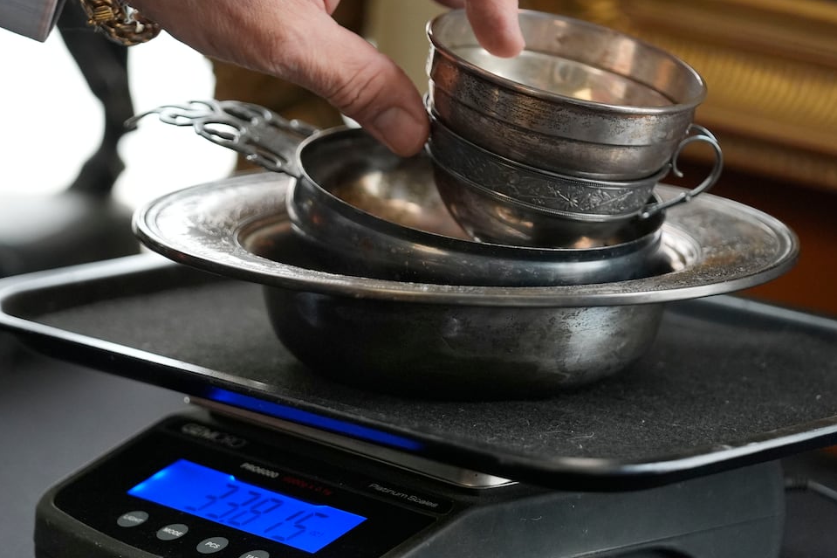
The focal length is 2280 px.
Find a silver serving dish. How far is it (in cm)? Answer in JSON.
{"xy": [458, 315], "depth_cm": 76.3}
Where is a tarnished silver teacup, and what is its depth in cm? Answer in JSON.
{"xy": [565, 97], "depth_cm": 75.4}
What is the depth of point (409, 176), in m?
0.883
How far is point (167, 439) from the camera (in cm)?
84.5
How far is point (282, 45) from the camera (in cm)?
80.5
